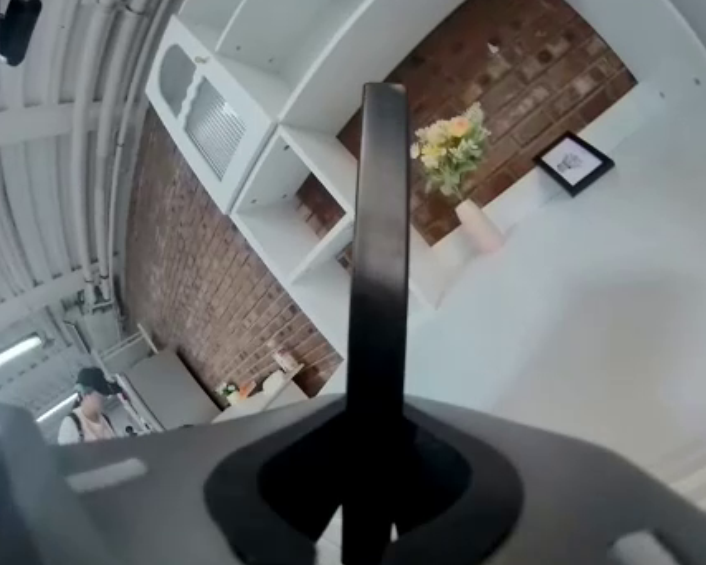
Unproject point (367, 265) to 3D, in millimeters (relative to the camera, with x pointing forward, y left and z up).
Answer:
(96, -6, 7)

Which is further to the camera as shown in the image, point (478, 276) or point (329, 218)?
point (329, 218)

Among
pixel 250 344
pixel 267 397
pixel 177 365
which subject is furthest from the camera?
pixel 177 365

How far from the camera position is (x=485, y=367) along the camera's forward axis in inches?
8.96

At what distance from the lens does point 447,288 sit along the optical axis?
52.1 cm

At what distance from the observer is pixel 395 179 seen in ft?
0.31

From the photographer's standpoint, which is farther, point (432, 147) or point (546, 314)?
point (432, 147)

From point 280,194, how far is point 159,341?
2.63m

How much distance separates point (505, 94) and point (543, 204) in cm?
30.2

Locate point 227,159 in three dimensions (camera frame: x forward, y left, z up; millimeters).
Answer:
(547, 316, 301)

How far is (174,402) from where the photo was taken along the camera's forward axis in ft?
5.86

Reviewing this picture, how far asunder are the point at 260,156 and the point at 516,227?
0.60m

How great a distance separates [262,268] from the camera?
110.0 centimetres

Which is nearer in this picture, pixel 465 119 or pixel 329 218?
pixel 465 119

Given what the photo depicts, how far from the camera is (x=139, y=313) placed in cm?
236.4

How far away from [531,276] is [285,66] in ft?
2.81

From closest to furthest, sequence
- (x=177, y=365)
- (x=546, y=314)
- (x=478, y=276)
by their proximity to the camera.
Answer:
(x=546, y=314)
(x=478, y=276)
(x=177, y=365)

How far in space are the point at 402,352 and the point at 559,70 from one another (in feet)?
2.59

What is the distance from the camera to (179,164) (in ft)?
3.66

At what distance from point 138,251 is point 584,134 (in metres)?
2.74

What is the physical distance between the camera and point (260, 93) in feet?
1.55

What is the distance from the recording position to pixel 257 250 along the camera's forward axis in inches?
24.71

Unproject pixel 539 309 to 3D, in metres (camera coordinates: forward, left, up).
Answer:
(0.228, -0.201, -0.032)
